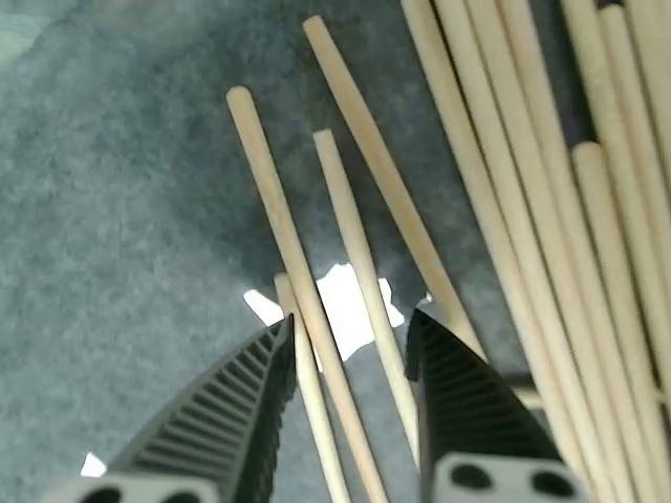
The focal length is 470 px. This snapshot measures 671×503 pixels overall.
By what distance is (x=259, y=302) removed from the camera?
133 millimetres

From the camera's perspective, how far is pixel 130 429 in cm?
15.0

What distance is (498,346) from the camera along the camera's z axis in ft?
0.449

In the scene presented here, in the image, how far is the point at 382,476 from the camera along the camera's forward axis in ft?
0.509

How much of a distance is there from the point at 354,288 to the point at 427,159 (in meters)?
0.040

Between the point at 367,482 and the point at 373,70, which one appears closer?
the point at 373,70

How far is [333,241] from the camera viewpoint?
126 millimetres

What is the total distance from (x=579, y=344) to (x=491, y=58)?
7.7cm

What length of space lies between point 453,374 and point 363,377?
0.147ft

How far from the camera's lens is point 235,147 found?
0.118 m

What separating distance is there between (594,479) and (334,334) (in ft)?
0.286

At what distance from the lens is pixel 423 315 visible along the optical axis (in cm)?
12.6

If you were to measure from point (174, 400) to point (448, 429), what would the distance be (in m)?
0.053

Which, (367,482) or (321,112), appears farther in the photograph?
(367,482)

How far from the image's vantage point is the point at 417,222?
0.124 meters

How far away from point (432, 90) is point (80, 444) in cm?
15.1

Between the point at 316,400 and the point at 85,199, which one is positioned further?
the point at 316,400

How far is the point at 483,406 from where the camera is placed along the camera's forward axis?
91 millimetres

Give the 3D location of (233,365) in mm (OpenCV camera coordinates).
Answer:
(-22, 25, 106)

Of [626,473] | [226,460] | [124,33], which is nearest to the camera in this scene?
[226,460]

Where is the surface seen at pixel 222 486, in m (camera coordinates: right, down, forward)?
(-0.017, 0.037, 0.075)

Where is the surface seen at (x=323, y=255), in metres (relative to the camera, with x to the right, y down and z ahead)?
(-0.003, 0.001, 0.128)

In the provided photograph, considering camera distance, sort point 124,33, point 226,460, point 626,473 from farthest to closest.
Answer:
1. point 626,473
2. point 124,33
3. point 226,460
